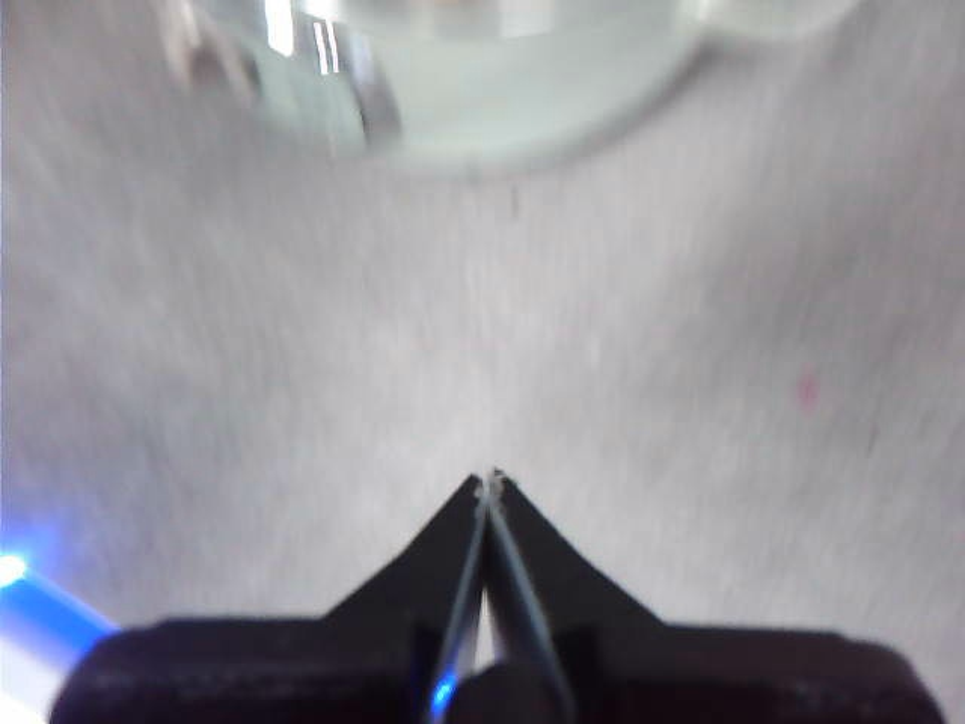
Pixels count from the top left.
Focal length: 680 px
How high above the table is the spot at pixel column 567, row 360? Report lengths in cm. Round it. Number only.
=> 0
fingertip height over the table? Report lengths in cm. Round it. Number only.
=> 18
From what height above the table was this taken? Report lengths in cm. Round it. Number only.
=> 31
